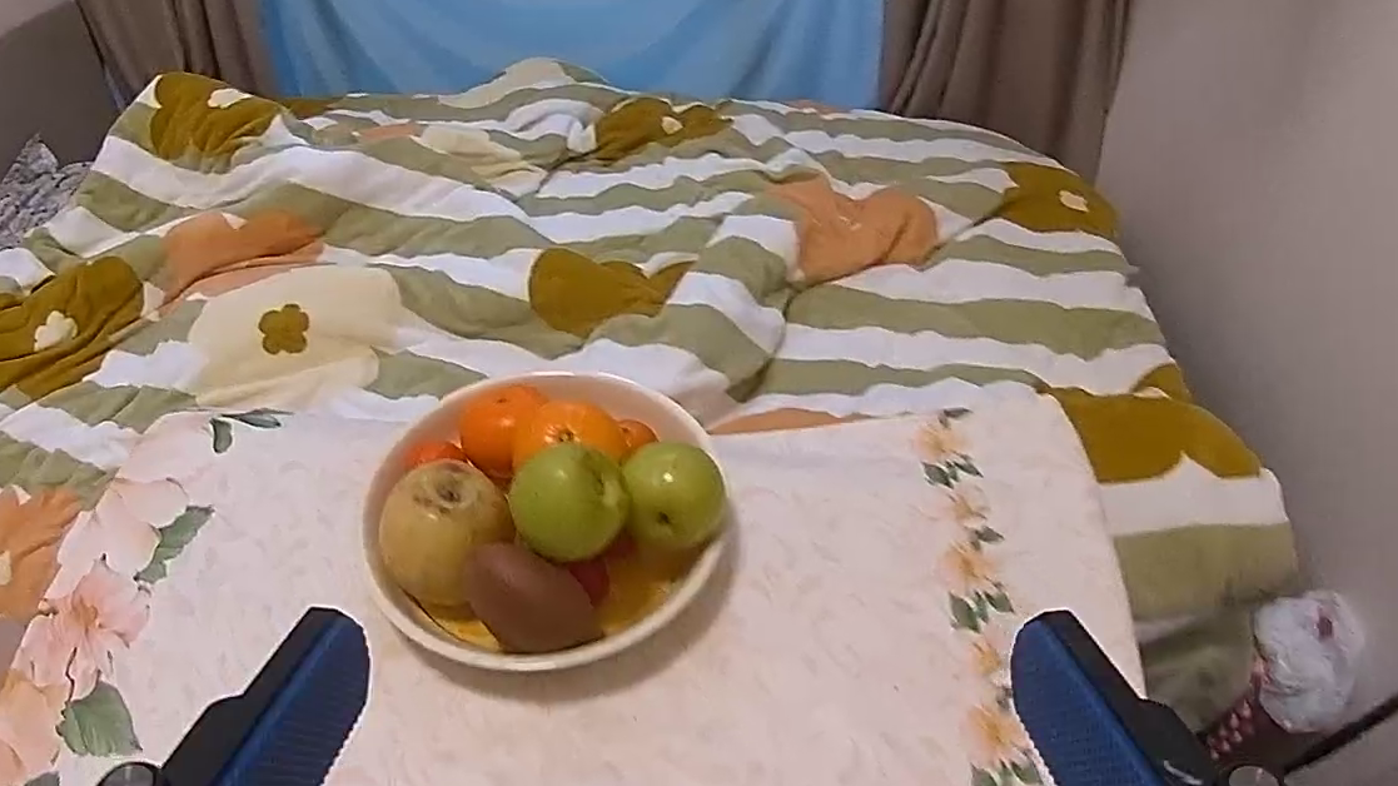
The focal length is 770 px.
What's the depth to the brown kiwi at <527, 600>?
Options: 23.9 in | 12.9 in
12.9 in
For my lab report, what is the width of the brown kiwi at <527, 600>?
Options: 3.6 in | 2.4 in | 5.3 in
2.4 in
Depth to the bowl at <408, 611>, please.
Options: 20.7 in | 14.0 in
14.0 in
